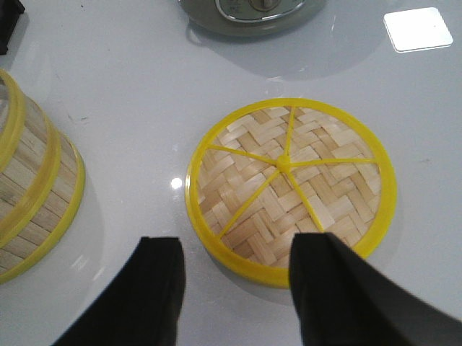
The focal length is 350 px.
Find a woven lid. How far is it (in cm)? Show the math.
Pixel: (286, 167)
Edge pixels: (193, 224), (384, 151)
Span in the image = √((384 − 193)² + (224 − 151)²) = 204 px
Physical span ≈ 21.7 cm
Depth = focal length × physical span ÷ span in the image = 350 × 21.7 ÷ 204 = 37.2 cm
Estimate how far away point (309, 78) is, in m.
0.476
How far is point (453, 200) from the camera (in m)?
0.363
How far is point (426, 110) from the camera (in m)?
0.424
